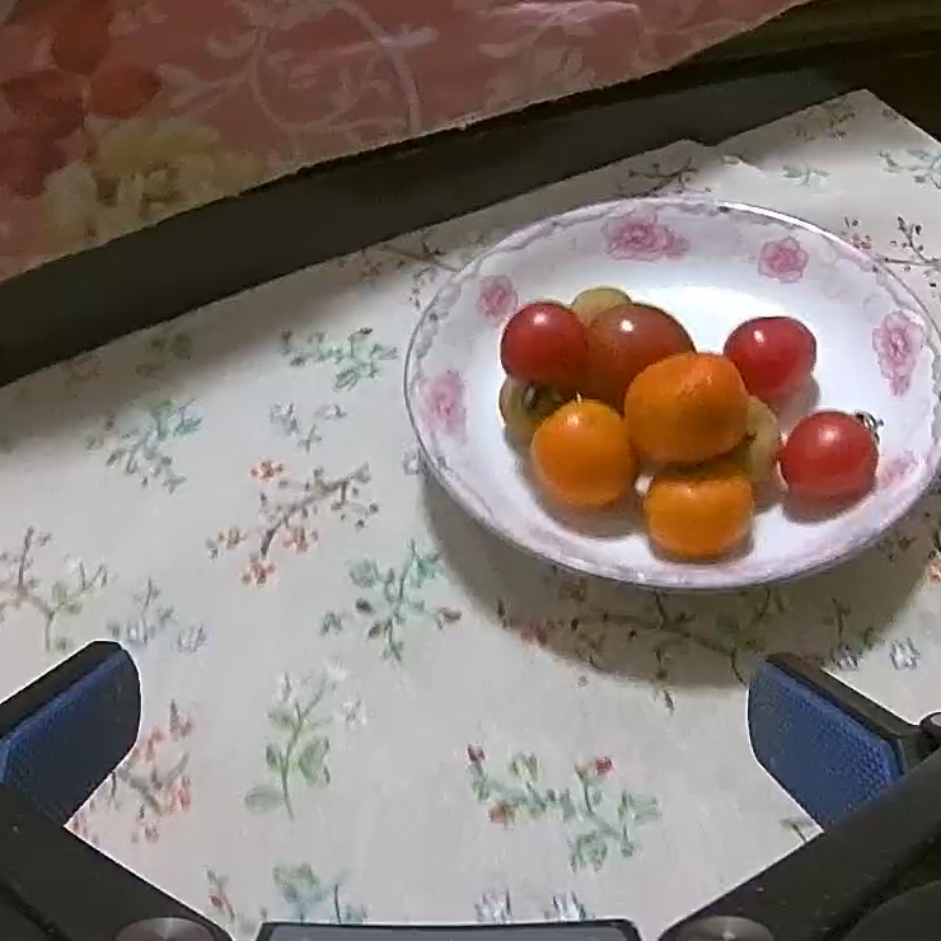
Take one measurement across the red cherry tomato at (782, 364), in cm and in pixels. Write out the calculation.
Actual size ~ 2.8 cm
Edge pixels: (753, 320), (798, 389)
Size in the image = sqrt((798 - 753)**2 + (389 - 320)**2) = 82 px
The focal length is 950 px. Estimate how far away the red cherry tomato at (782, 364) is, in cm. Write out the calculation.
Distance from the camera = focal length * actual size / size in the image = 950 * 2.8 / 82 = 32.4 cm
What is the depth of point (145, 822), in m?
0.24
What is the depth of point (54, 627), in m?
0.29
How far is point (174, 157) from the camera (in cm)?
35.0
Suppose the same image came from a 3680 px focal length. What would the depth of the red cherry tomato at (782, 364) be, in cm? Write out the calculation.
Distance from the camera = focal length * actual size / size in the image = 3680 * 2.8 / 82 = 125.7 cm
